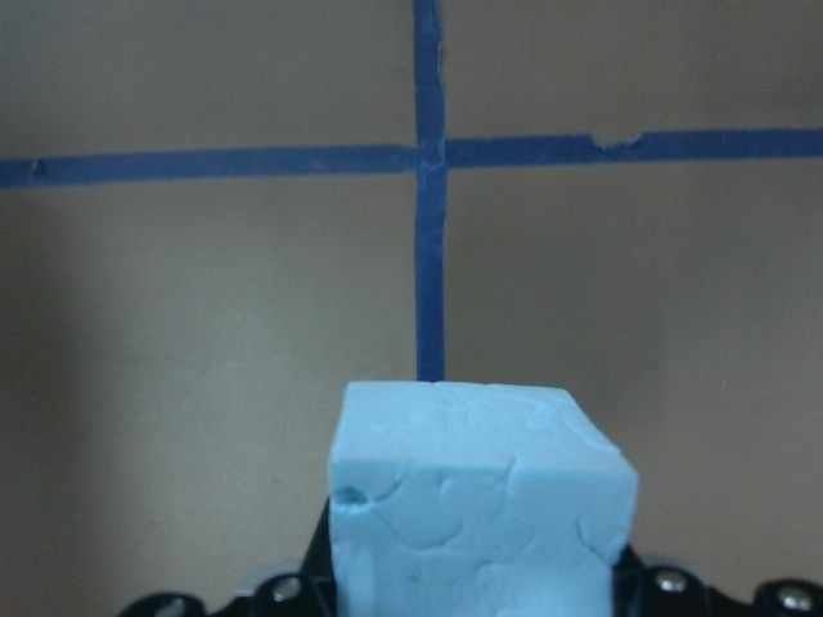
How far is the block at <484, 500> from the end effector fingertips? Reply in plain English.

The block at <484, 500> is 1.9 inches away.

